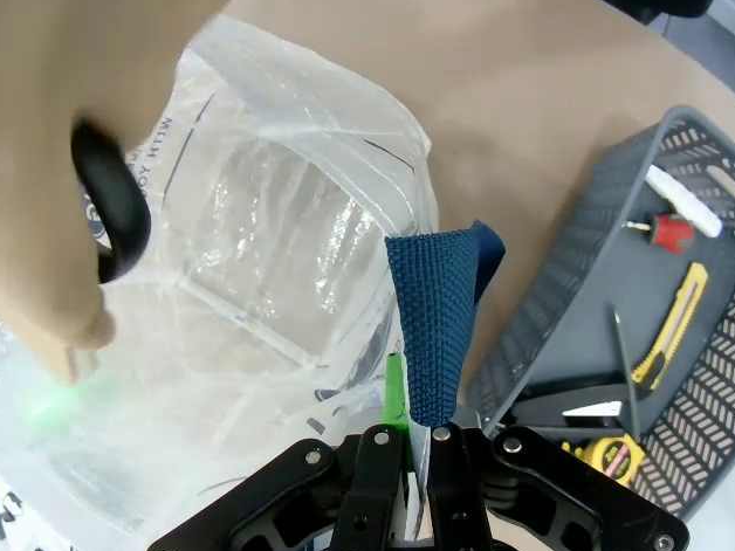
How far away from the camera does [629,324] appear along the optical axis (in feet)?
1.134

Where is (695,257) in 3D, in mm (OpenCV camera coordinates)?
(318, -19, 324)

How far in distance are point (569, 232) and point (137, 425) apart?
0.442m

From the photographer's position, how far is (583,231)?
0.275 metres

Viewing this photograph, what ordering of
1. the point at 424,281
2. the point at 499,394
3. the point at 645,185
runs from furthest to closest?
the point at 645,185
the point at 499,394
the point at 424,281

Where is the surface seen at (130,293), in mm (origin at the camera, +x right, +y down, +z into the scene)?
(-228, 16, 365)

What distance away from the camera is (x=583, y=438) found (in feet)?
1.120

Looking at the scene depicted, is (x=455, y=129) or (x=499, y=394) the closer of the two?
(x=499, y=394)

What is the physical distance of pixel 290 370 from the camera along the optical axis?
0.363 metres

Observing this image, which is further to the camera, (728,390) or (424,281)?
(728,390)

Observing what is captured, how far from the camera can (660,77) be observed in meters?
0.303

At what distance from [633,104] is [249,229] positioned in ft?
1.211

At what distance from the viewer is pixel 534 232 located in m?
0.346

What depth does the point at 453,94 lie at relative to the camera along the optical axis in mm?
337

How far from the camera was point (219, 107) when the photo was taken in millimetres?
353

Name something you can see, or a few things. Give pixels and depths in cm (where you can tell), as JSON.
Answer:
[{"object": "basket", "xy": [556, 300]}, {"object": "yellow cutter", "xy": [667, 329], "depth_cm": 33.4}]

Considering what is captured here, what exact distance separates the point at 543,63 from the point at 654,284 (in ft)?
0.746

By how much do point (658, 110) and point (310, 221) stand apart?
0.341 metres
